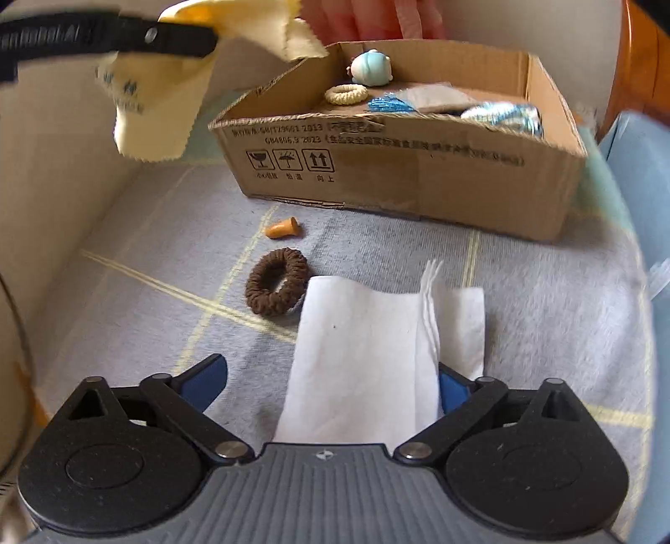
Range to the cardboard box seen at column 402, row 167?
The cardboard box seen at column 402, row 167 lies at roughly 174 millimeters from the camera.
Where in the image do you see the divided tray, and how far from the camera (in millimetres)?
I can't spot any divided tray.
does the camera sit more than 200 millimeters from the point at column 525, row 75
(Y/N)
Y
Is there a folded white tissue in view? (Y/N)
Y
Find the grey mat. Give the pixel, then the depth in millimetres.
column 545, row 301, 156 millimeters
